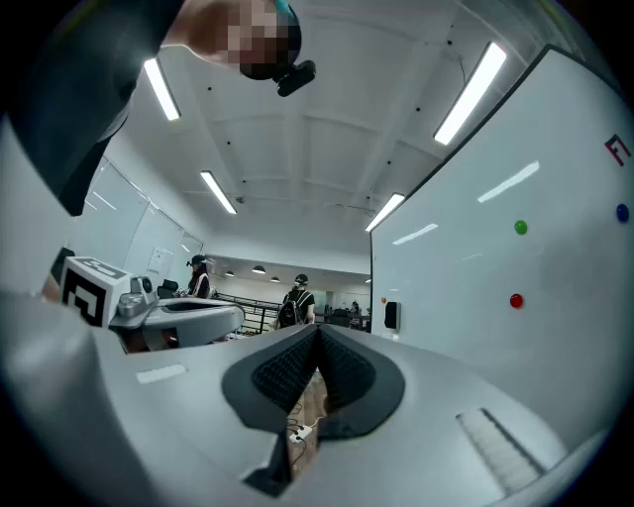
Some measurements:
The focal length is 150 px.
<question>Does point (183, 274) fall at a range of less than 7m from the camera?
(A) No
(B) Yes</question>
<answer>B</answer>
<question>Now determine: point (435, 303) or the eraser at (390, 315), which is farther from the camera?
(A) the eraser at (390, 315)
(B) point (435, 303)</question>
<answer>A</answer>
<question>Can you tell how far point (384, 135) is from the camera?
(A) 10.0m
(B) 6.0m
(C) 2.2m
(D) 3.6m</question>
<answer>C</answer>
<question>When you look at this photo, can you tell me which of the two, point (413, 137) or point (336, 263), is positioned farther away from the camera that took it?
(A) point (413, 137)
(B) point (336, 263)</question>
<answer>B</answer>
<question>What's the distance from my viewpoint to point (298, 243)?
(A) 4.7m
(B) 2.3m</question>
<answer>A</answer>
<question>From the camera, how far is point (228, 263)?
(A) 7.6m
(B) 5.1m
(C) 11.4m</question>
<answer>B</answer>
